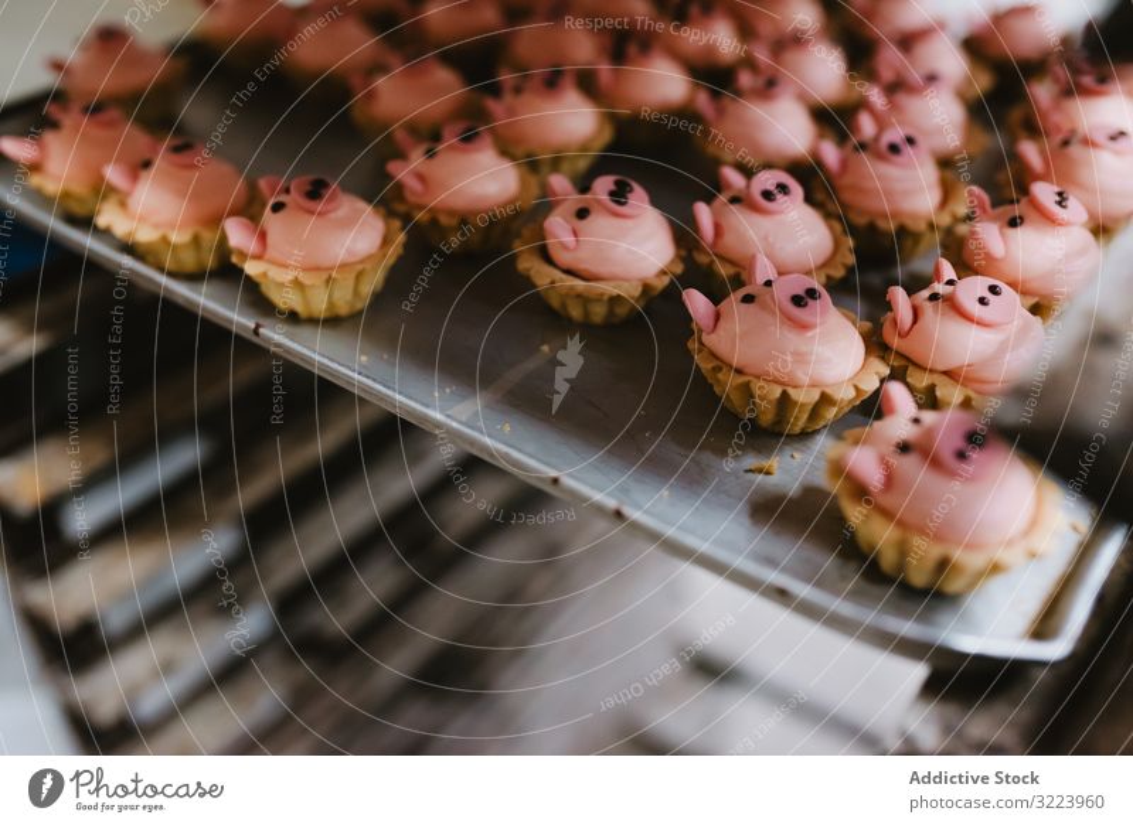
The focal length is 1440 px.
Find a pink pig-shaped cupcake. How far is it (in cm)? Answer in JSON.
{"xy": [941, 497], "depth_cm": 39.9}
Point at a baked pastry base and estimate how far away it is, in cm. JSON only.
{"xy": [934, 552], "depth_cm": 39.9}
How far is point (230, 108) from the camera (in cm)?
58.0
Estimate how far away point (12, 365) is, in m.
0.511
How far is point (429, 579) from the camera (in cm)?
58.5
